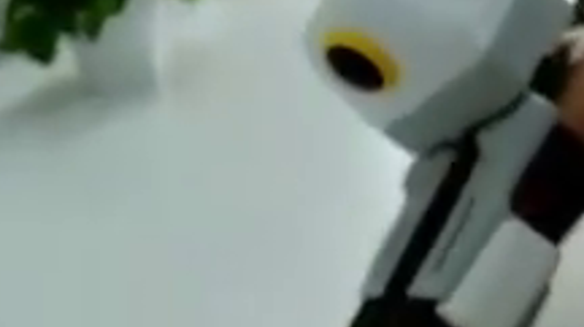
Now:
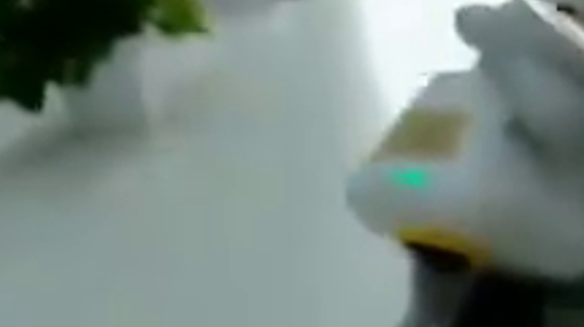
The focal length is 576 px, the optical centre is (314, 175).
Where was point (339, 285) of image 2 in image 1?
[336, 236]
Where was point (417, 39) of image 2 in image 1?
hidden
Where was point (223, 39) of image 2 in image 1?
[239, 6]
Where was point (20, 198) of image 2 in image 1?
[26, 148]
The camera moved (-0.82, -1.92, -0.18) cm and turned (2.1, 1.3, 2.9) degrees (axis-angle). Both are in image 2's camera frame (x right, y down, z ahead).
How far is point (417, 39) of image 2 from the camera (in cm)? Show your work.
In image 1: hidden, so can't triangulate
Depth by eye ≈ 101.8 cm
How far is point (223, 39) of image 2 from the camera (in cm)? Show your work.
In image 1: (239, 6)
Lens distortion: too large to triangulate
Depth by eye ≈ 132.2 cm
